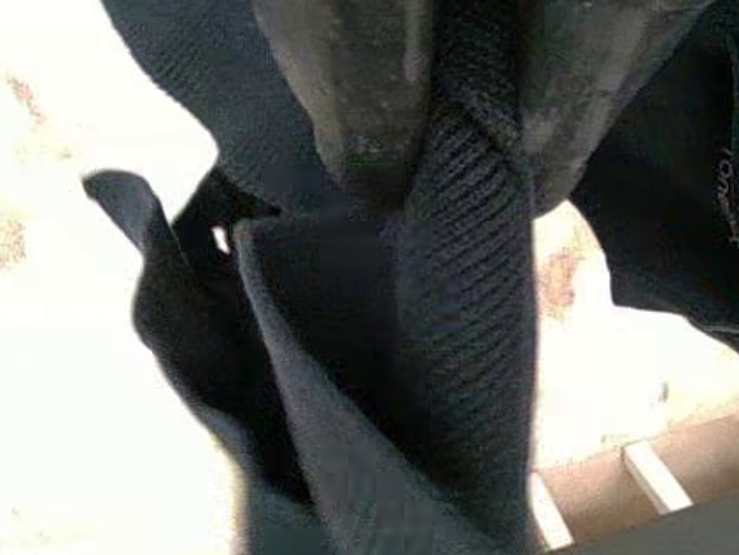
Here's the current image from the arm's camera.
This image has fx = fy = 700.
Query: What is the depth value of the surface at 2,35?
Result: The surface at 2,35 appears at a camera distance of 73.5 centimeters.
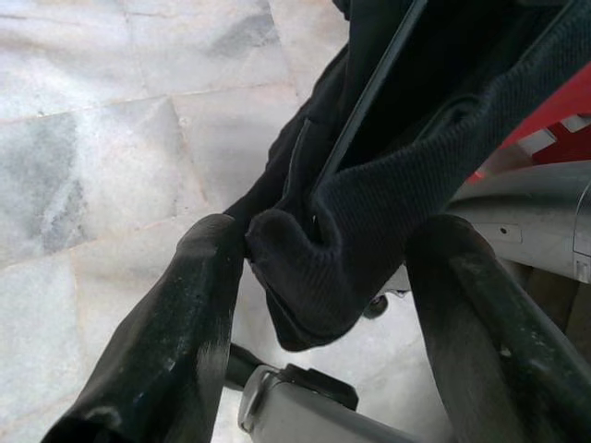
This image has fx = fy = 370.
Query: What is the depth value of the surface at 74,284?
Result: The surface at 74,284 appears at a camera distance of 61.0 centimeters.
